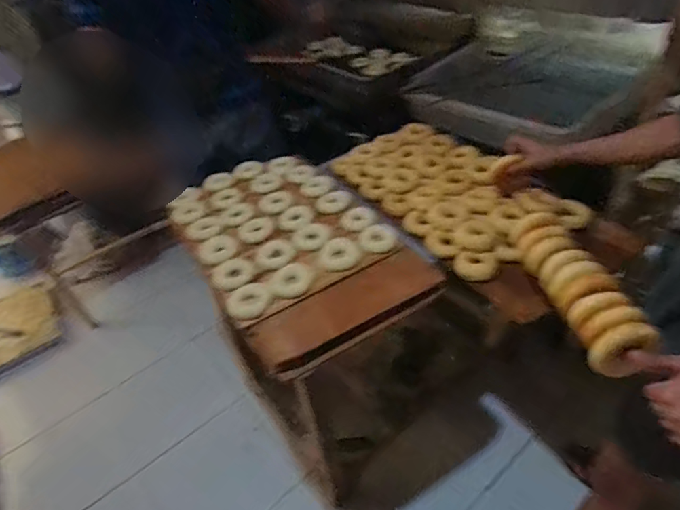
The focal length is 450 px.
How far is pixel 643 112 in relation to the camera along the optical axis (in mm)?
1098

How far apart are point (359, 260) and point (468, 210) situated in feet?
1.01

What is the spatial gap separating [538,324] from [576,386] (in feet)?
0.64

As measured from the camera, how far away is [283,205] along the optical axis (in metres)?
1.19

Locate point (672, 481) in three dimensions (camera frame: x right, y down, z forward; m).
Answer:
(0.813, 0.553, 1.110)

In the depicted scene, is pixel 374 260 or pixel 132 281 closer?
pixel 374 260

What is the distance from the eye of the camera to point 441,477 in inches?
52.08

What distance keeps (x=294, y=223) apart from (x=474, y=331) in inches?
26.36

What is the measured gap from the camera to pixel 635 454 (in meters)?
1.17

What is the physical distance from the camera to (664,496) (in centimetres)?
110.8

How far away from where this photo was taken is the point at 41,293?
2286 millimetres

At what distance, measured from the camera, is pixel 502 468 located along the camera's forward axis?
50.87 inches

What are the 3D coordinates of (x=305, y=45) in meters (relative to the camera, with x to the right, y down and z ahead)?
(-0.148, -0.890, 1.927)

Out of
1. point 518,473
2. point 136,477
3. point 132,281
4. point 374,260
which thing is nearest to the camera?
point 374,260

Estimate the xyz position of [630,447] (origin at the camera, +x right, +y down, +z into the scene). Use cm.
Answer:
(75.8, 50.1, 118.4)

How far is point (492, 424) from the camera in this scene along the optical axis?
4.456 feet

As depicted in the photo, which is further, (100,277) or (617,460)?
(100,277)

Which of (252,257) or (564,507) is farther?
(564,507)

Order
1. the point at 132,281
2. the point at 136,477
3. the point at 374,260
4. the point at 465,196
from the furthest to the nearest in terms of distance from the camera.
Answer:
the point at 132,281 > the point at 136,477 > the point at 465,196 > the point at 374,260

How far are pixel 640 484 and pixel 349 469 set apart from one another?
0.75 metres

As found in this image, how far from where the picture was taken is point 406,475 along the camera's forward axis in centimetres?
132.2

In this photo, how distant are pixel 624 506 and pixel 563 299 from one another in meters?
0.78

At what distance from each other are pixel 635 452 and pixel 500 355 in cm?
40.3
